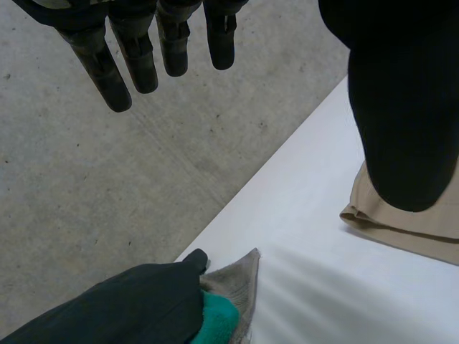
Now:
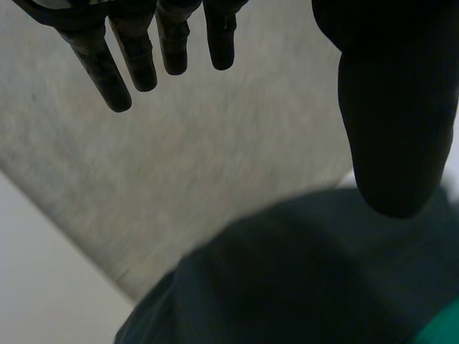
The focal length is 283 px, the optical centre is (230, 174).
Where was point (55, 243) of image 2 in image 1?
out of view
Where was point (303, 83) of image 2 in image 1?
[149, 162]
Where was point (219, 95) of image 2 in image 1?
[68, 181]
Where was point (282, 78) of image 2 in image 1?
[130, 160]
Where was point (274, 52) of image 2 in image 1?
[119, 139]
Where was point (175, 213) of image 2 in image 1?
[30, 298]
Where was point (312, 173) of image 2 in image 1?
[167, 238]
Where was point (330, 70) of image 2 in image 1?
[173, 149]
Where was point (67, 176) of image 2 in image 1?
out of view
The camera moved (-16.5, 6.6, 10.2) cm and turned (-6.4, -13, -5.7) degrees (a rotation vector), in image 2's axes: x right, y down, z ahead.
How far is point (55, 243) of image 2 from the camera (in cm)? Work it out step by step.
In image 1: out of view, so can't triangulate
Estimated depth ≈ 45.1 cm
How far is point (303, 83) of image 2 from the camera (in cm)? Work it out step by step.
In image 1: (149, 162)
Lens distortion: small
With the camera's turn undone = (149, 162) rotated by (6.4, 13, 5.7) degrees = (218, 126)
Parallax in x = 218 − 303 = -85 px
Pixels from centre = 218 − 230 = -12 px
Depth = (focal length × move right − pixels from centre × move ahead) / parallax = (283 × (-16.5) − (-12) × 10.2) / (-85) = (-4669.5 − (-122.4)) / (-85) = -4547.1 / (-85) = 53.5 cm
